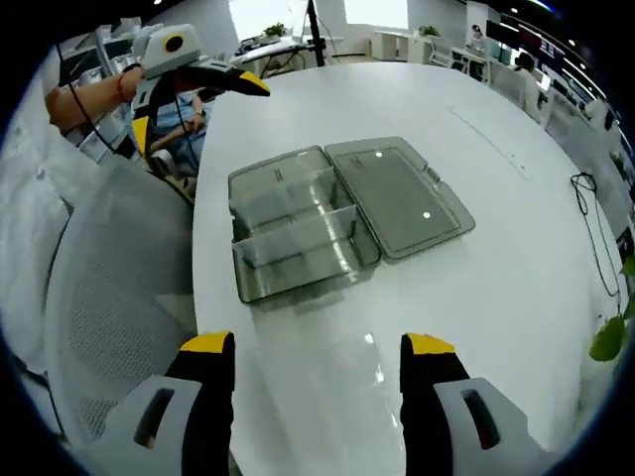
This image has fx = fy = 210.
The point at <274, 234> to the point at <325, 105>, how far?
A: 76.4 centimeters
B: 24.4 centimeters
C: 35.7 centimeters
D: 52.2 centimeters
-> C
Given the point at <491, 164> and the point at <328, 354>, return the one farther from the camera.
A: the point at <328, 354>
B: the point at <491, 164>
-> B
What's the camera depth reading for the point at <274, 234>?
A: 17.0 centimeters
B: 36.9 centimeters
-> A
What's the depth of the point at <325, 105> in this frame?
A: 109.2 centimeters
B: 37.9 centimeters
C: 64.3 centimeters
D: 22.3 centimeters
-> B
